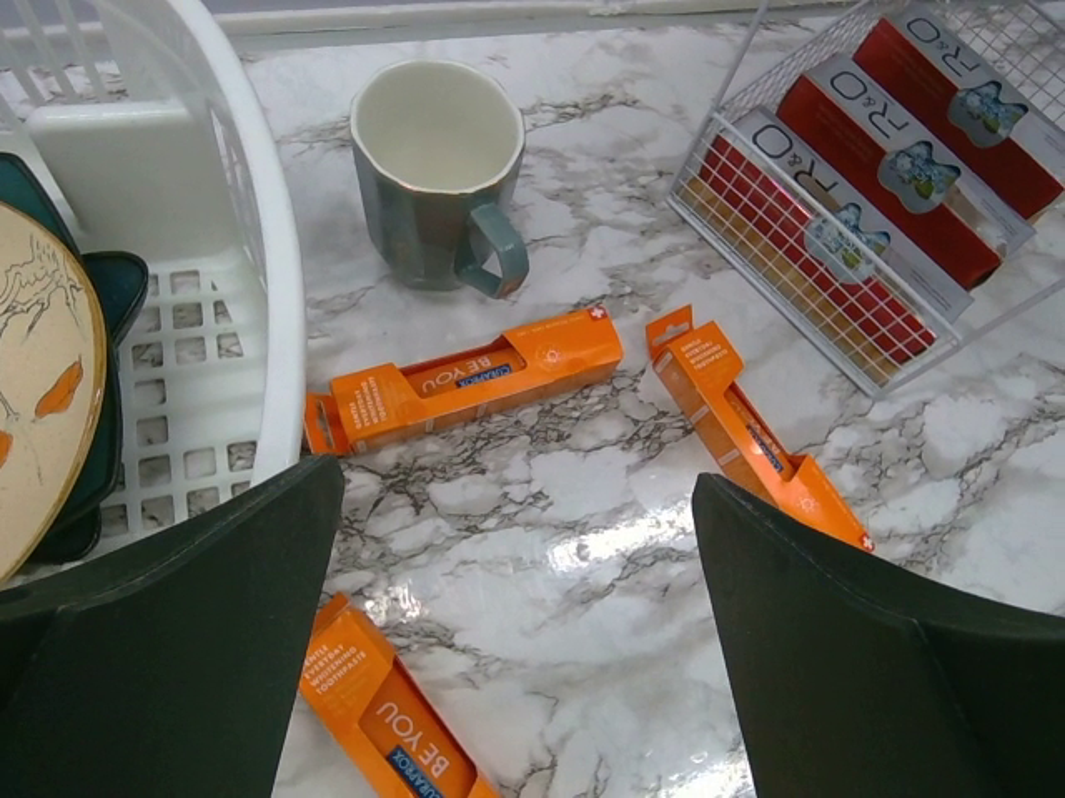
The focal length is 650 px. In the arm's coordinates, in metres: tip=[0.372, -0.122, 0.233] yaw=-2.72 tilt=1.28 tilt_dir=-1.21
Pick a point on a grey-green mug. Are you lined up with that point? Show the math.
Grey-green mug: at (436, 175)
Spot straight below the gripper: (456, 599)
Gap right in the image: about -0.023 m
Gap up in the image: about 0.190 m
Image right, in the arm's axes = (cos(yaw), sin(yaw)) = (cos(-2.72), sin(-2.72)) = (-0.912, -0.409)
Image up, in the arm's axes = (-sin(yaw), cos(yaw)) = (0.409, -0.912)
Move = gap right * image right + gap up * image up = -0.023 * (-0.912, -0.409) + 0.190 * (0.409, -0.912) = (0.099, -0.164) m
Target = tip + move = (0.372, -0.122) + (0.099, -0.164) = (0.471, -0.286) m
Distance to move = sqrt(0.099^2 + (-0.164)^2) = 0.192 m
Lined up (within 0.02 m)? 0.192 >= 0.02, so no
